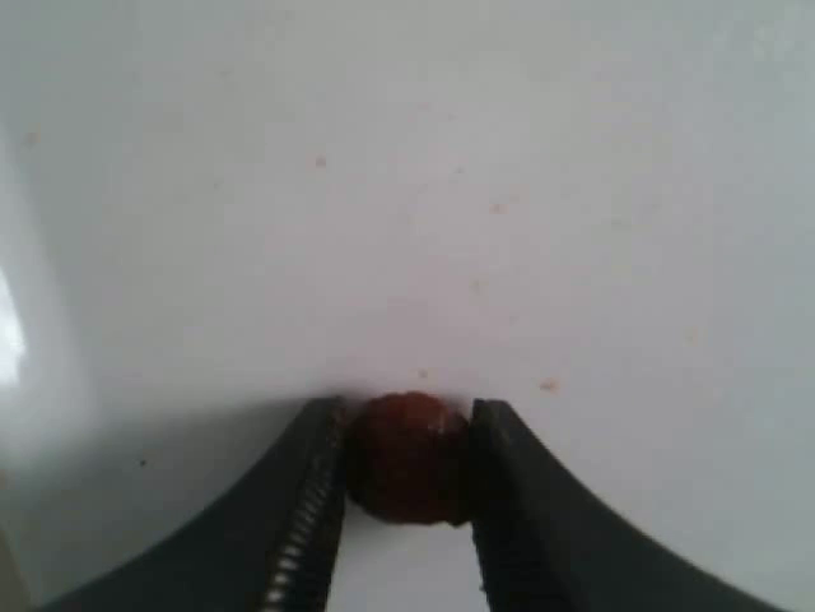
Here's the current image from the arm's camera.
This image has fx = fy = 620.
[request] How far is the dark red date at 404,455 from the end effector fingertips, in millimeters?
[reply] 15 millimeters.
